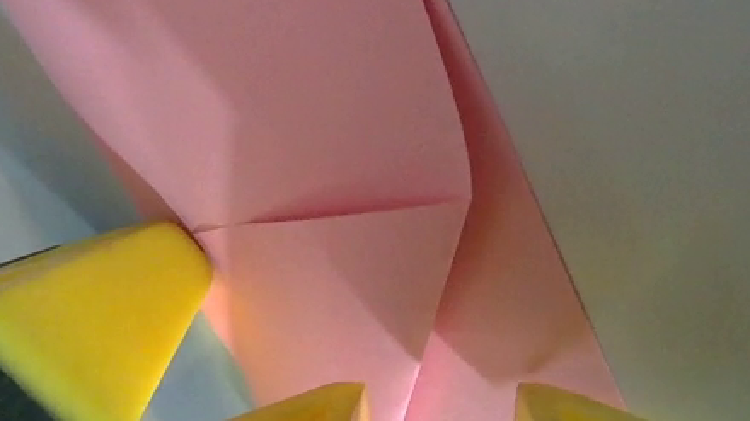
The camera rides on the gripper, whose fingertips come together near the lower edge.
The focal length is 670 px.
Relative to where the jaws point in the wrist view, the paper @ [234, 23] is 5.0 centimeters up.
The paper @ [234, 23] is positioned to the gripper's left.
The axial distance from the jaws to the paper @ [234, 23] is 2.1 centimeters.
